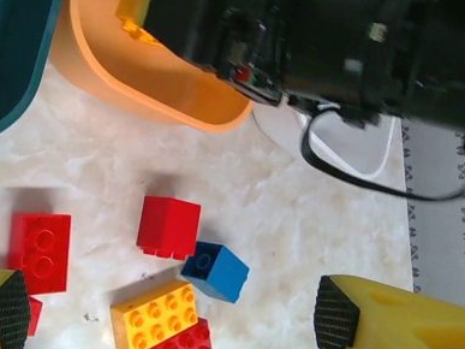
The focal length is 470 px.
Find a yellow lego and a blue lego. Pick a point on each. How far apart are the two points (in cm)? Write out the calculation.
Yellow lego: at (145, 320), depth ~ 33.5 cm
Blue lego: at (215, 270), depth ~ 36.7 cm
Gap across the image ~ 5.9 cm
Depth gap = 36.7 - 33.5 = 3.2 cm
Straight-line distance = sqrt(gap across the image**2 + depth gap**2) = sqrt(5.9**2 + 3.2**2) = 6.7 cm
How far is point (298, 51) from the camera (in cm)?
21.3
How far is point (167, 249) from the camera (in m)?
0.339
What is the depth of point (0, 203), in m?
0.298
